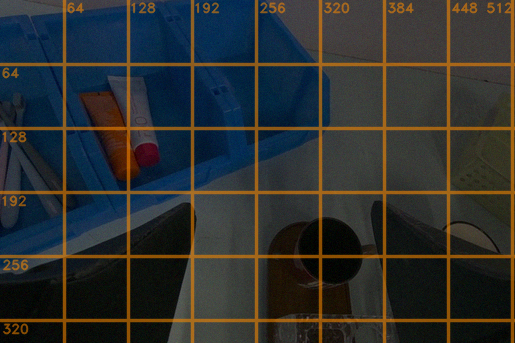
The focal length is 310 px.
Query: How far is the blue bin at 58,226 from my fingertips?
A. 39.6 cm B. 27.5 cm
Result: B
